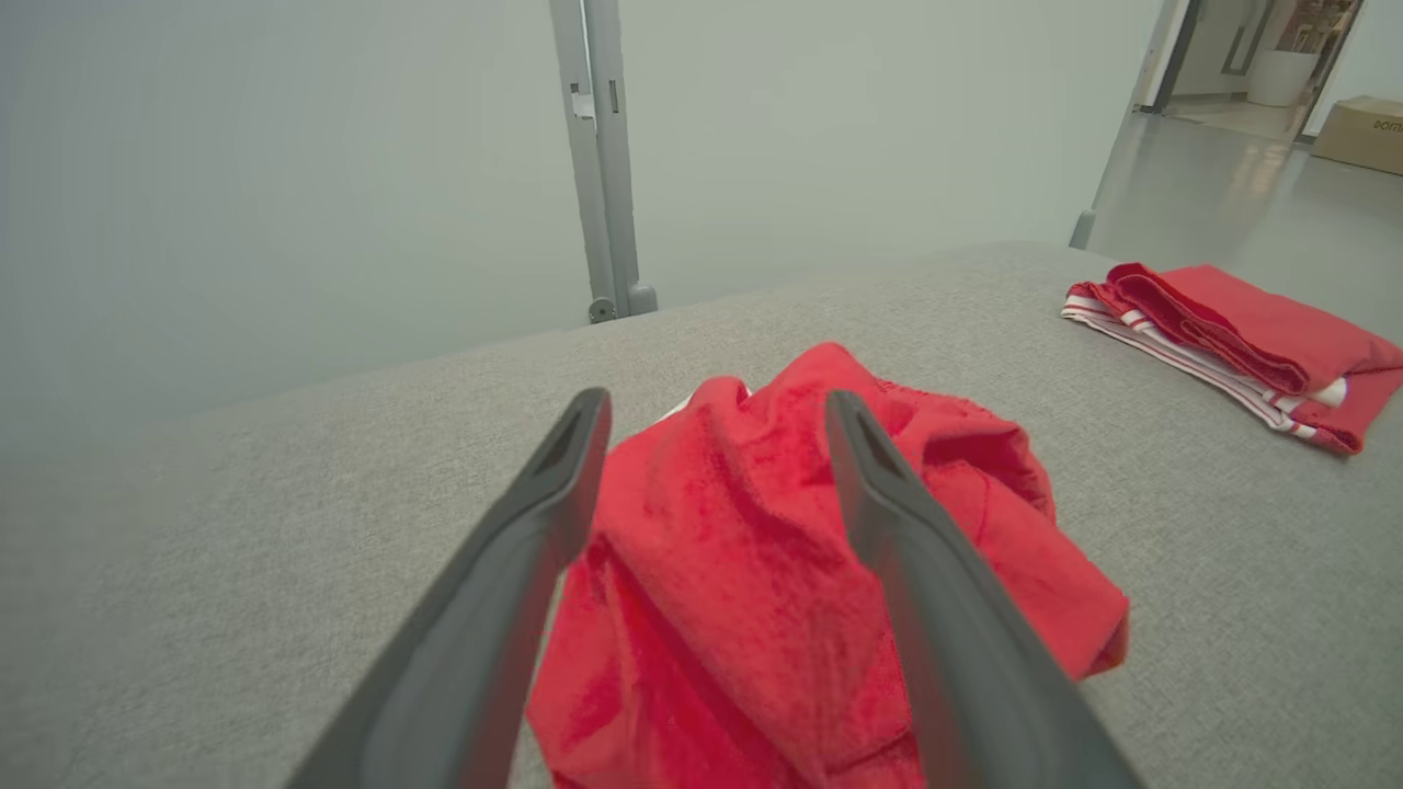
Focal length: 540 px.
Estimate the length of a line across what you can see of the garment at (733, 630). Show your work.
Physical size ≈ 18.3 cm
Opposite edges: (540, 747), (1029, 452)
Size in pixels = √((1029 − 540)² + (747 − 452)²) = 571 px
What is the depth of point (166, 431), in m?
0.311
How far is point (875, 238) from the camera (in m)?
0.903
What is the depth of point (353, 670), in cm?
19.0
